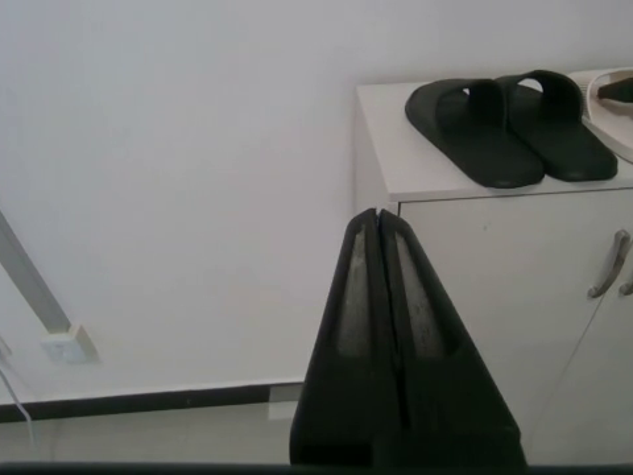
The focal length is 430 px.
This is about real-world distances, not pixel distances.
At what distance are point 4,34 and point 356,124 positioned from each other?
355 mm

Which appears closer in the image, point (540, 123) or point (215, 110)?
point (540, 123)

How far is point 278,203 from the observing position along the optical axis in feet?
1.838

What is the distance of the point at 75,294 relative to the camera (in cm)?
63.6

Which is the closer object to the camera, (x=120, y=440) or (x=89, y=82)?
(x=89, y=82)

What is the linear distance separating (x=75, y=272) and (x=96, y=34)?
1.069ft

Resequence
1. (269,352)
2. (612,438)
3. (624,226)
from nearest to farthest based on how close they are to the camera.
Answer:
(624,226) < (612,438) < (269,352)

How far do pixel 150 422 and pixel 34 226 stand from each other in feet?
1.418

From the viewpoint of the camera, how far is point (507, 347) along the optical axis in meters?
0.410

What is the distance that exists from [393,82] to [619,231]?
0.274 m

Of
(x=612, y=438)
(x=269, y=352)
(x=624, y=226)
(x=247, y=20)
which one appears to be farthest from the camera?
(x=269, y=352)

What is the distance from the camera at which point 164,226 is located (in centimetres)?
57.2

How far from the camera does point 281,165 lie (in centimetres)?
52.8

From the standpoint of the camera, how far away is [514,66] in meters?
0.471

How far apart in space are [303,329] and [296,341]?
0.031m

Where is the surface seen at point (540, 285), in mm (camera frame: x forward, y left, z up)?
(355, -190, -41)

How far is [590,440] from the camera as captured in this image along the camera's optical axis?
0.567 m

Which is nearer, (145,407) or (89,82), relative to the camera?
(89,82)

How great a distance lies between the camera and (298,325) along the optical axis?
70.3 centimetres

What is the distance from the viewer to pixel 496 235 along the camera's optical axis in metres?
0.313

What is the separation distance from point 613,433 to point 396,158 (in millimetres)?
528

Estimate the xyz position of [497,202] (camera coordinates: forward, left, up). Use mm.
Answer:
(293, -126, 24)

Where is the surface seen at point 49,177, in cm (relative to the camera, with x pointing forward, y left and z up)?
(52.4, 31.5, 7.1)
